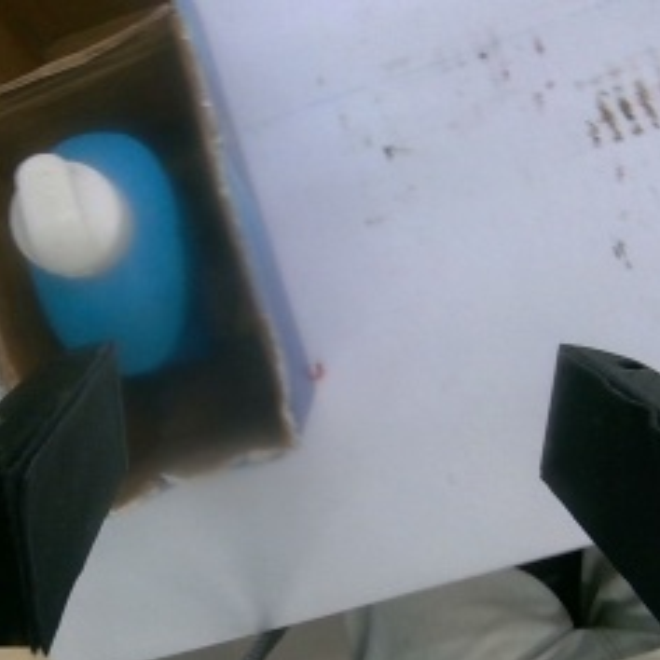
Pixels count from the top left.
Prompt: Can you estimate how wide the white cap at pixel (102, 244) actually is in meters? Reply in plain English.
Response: Something like 0.034 metres.

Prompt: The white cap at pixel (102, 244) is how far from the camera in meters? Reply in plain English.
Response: It's roughly 0.175 metres from the lens.

